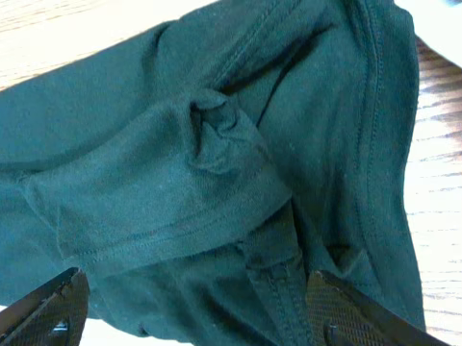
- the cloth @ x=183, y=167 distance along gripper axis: 98 mm
